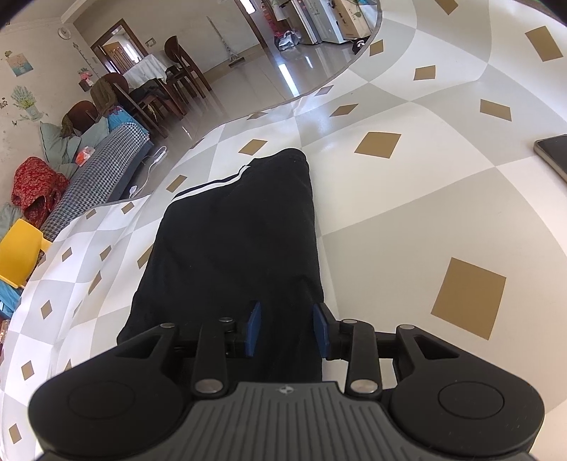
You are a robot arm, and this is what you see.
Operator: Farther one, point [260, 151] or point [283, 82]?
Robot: point [283, 82]
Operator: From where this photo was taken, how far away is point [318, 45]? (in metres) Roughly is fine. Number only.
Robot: 2.1
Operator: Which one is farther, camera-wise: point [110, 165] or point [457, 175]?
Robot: point [110, 165]
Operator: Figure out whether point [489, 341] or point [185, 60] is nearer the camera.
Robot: point [489, 341]
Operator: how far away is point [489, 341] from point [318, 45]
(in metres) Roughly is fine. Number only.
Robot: 2.9
